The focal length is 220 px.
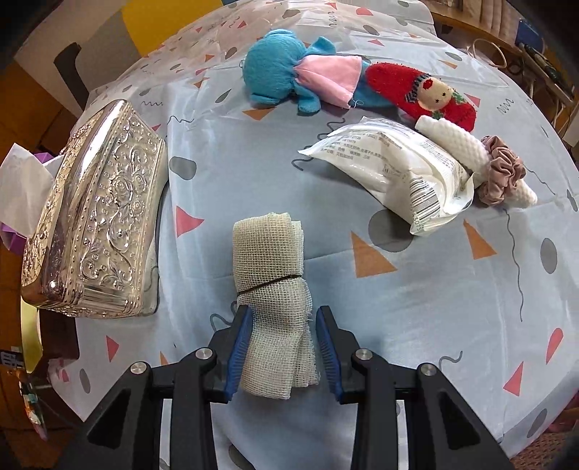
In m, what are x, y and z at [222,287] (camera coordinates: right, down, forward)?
(-0.042, 0.024, 0.144)

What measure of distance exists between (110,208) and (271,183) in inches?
4.75

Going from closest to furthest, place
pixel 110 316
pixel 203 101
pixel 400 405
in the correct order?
1. pixel 400 405
2. pixel 110 316
3. pixel 203 101

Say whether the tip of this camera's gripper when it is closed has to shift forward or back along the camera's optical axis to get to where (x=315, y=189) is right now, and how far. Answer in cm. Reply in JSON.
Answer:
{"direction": "forward", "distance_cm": 2.1}

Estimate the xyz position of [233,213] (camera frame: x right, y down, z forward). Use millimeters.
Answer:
(-38, -29, 160)

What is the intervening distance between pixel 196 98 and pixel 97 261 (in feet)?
0.80

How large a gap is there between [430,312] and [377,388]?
0.08 meters

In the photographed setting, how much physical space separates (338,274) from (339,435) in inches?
4.04

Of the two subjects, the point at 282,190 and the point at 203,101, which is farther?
the point at 203,101

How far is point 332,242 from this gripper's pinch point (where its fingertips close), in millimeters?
52

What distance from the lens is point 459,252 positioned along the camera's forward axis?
0.371ft

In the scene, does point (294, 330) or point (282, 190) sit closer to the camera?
point (294, 330)

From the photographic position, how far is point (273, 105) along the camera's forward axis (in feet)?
0.62

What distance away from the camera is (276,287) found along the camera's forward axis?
119 mm

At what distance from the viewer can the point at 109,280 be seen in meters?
0.11

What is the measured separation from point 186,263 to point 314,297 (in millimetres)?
97

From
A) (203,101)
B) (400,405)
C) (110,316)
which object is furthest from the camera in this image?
(203,101)

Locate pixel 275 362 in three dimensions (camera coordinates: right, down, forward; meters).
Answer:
(-0.005, 0.059, 0.110)

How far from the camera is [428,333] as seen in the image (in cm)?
10.6

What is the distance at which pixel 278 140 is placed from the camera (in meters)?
0.17

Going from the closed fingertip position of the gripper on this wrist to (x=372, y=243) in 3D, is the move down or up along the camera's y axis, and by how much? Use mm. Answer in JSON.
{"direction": "up", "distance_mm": 42}

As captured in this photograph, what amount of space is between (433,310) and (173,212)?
201 mm

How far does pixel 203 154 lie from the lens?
18.8cm

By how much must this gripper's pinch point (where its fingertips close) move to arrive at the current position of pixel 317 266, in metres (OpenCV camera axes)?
(0.019, -0.028, 0.005)

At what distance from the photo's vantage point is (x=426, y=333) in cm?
10.6

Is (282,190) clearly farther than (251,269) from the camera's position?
Yes

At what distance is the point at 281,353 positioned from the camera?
0.364ft
